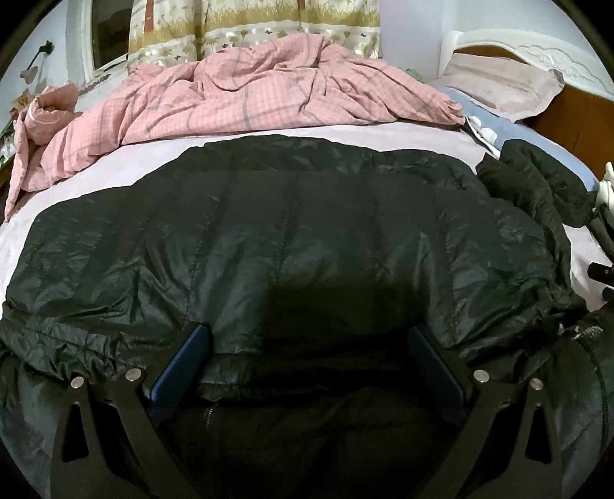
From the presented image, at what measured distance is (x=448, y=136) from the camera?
0.39 metres

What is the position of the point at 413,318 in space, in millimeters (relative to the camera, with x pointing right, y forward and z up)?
(55, 108, -32)

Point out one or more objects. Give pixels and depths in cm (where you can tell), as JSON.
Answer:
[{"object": "pale pink bed sheet", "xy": [115, 166], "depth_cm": 33.7}, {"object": "crumpled pink checked quilt", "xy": [246, 88], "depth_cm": 37.6}, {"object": "pillow", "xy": [498, 84]}, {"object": "large black puffer jacket", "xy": [291, 237], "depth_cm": 14.0}]

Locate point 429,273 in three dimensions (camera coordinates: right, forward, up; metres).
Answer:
(0.069, 0.119, -0.010)

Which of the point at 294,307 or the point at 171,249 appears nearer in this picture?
the point at 294,307

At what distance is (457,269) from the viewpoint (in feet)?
0.39

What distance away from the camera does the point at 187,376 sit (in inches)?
3.10

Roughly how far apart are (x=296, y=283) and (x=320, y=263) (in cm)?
1.8

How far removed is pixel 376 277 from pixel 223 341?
0.284 feet

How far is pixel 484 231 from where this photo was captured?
13.2 centimetres

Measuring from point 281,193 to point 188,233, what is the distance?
0.07 meters

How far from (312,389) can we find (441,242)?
0.11 meters

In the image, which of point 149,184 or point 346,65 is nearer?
point 149,184

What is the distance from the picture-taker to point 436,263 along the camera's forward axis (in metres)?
0.12

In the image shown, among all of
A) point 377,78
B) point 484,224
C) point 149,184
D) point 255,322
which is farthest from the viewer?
point 377,78

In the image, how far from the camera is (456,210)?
0.490 feet

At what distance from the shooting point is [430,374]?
0.249ft

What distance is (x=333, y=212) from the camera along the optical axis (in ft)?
0.50
